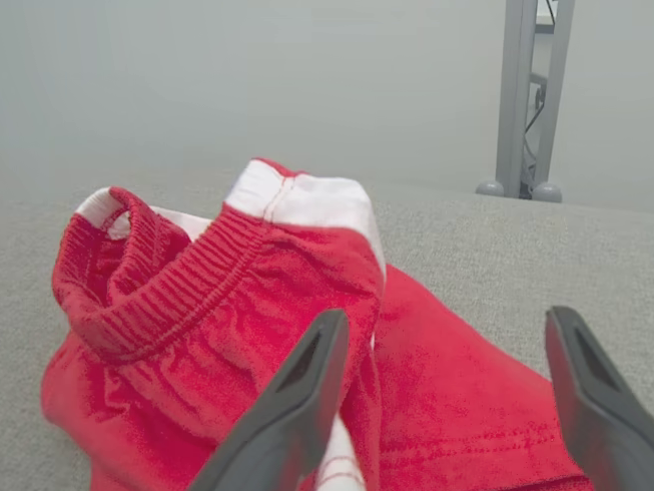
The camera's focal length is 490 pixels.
Would you say the surface at (63,138) is behind the surface at (480,427), depth-wise, from the camera's view? Yes or no? Yes.
How far is the surface at (244,276) located from the surface at (302,357) (m)? No need to be exact. Number only. 0.06
Camera distance of the surface at (65,383) (m)? No need to be exact. Number only. 0.17
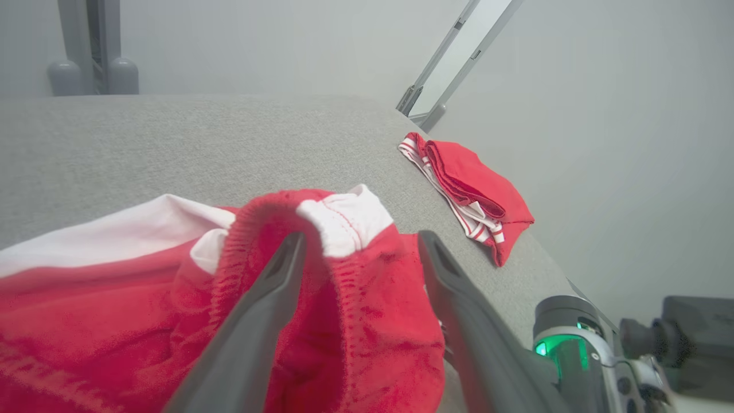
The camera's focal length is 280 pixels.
Would you say the surface at (230,76) is behind the surface at (81,274), depth-wise, from the camera's view? Yes or no? Yes.
How far is the surface at (182,129) located from the surface at (425,38) (m)? No need to be exact. Number only. 0.91
Camera distance of the surface at (218,141) (m)? No need to be exact. Number only. 0.22
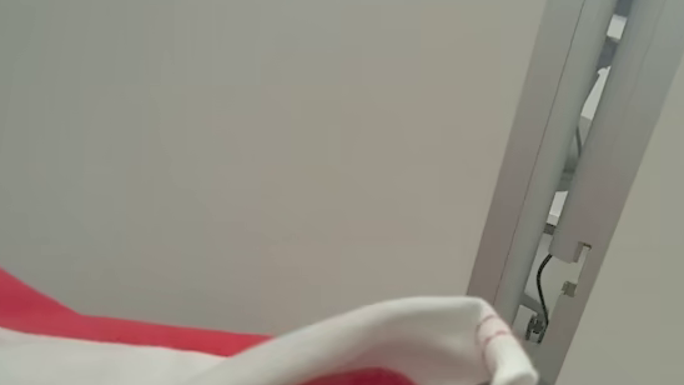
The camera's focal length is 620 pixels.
Would you say the surface at (639,109) is behind the surface at (360,253), depth-wise, from the camera's view? Yes or no? No.
How far is the surface at (174,28) located from the surface at (338,4) (m)? No need to be exact. Number only. 0.11
Camera distance of the surface at (174,28) (m)? No need to be exact. Number only. 0.44
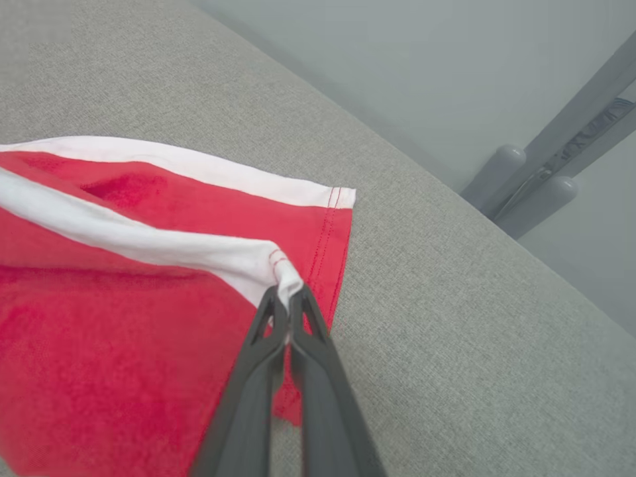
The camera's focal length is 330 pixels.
Would you say the surface at (426,415) is behind the surface at (338,151), depth-wise, from the camera's view? Yes or no? No.
How far is the surface at (338,151) located from the surface at (433,344) (m)? No need to be exact. Number only. 0.16
Camera distance of the surface at (433,344) (m)? No need to be exact. Number only. 0.20
